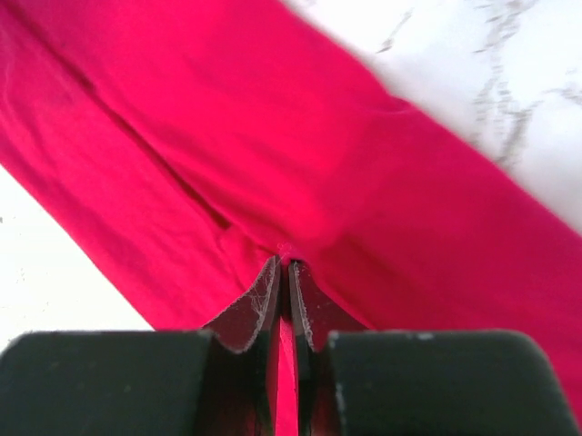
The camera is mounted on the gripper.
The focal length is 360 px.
camera to the surface at (336, 232) distance pls
Answer in metres. Leave out the unit.
0.187
Determine the distance from the surface at (112, 176) to the surface at (193, 87). Answer in metres. Leave out the unit.
0.086
Please tell me whether the surface at (223, 34) or the surface at (112, 176) is farther from the camera.
surface at (112, 176)
What's the extra depth of the surface at (203, 21) beyond the surface at (370, 142), in metres? Leave out the unit.
0.029
What's the range from the camera to the surface at (193, 87), in metres? Leave out the unit.
0.208
I want to know how far the surface at (336, 232) is from the surface at (223, 34). Answer in metres. Leave out the unit.
0.128
Estimate the distance from the camera to the surface at (385, 193). Answer in metres. Leave out the unit.
0.176
